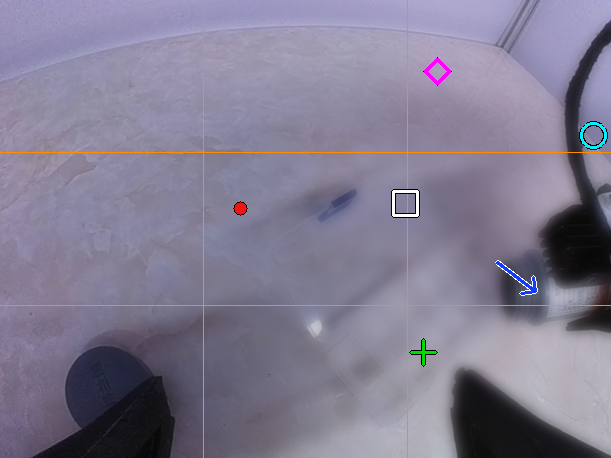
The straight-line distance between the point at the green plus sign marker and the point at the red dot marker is sixteen centimetres.
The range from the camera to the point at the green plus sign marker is twenty centimetres.
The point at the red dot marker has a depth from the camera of twenty-three centimetres.
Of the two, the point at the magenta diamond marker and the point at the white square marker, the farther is the point at the magenta diamond marker.
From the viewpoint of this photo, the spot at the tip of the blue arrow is seventeen centimetres away.
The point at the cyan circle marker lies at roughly forty-nine centimetres from the camera.
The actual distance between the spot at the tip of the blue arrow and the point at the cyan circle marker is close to fifty-nine centimetres.
